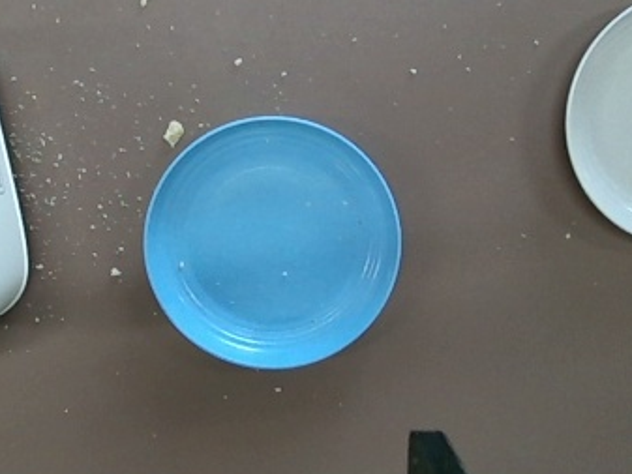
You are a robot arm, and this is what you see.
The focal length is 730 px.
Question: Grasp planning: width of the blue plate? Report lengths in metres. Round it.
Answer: Around 0.20 m.

